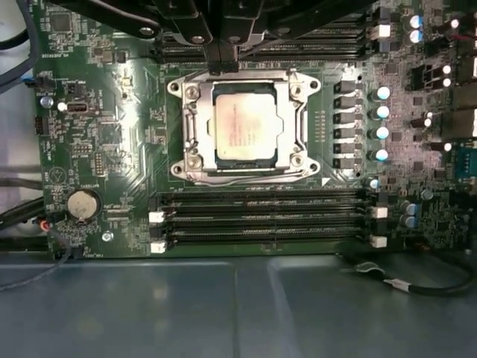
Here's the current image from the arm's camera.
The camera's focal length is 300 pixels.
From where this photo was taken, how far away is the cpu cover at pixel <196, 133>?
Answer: 0.197 m
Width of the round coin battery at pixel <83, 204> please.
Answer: 0.023 m
